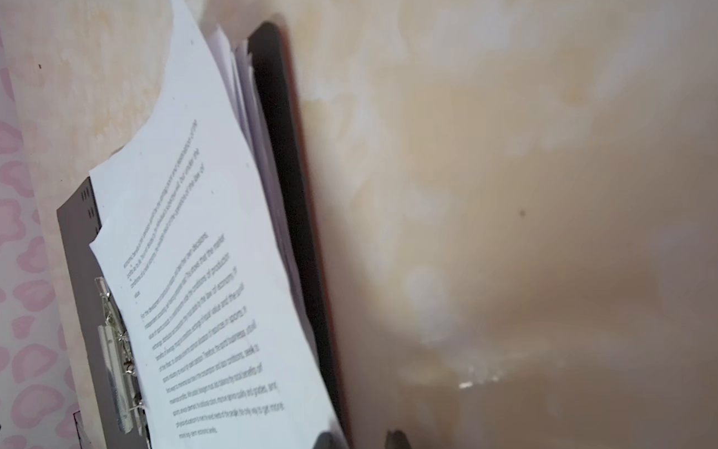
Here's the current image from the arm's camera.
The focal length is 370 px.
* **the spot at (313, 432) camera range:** 11.6 cm
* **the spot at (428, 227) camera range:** 8.5 cm
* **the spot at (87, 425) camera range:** 59.0 cm
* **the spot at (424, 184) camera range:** 8.4 cm
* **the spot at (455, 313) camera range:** 8.3 cm
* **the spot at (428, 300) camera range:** 8.8 cm
